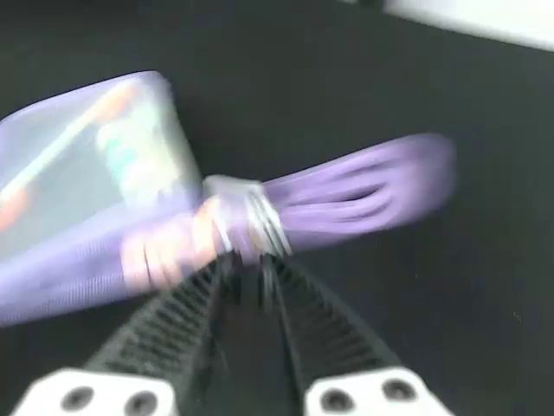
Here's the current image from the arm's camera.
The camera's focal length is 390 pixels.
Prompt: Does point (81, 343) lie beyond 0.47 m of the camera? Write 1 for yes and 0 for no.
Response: 0

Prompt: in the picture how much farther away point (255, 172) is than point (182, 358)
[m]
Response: 0.261

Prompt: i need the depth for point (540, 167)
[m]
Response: 0.402

